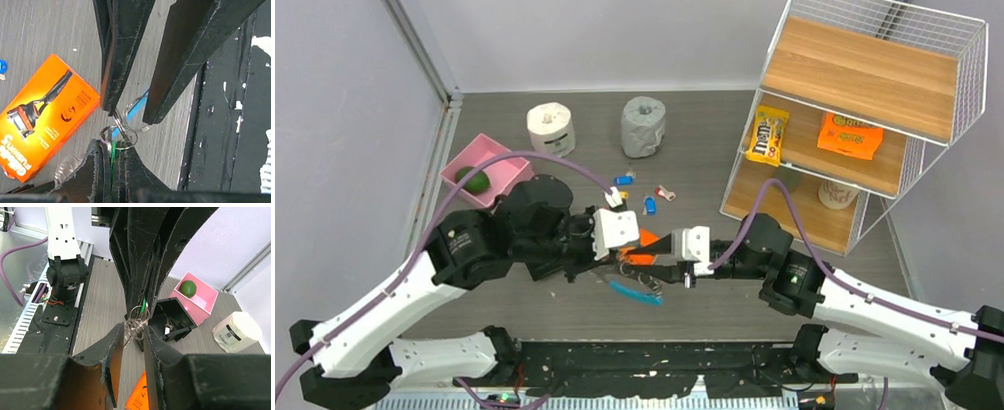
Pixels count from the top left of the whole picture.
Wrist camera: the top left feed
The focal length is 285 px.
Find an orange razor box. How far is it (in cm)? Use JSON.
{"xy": [40, 117], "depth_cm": 42.2}
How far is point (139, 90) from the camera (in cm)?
42.7
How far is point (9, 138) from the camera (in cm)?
42.8
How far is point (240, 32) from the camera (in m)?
0.410
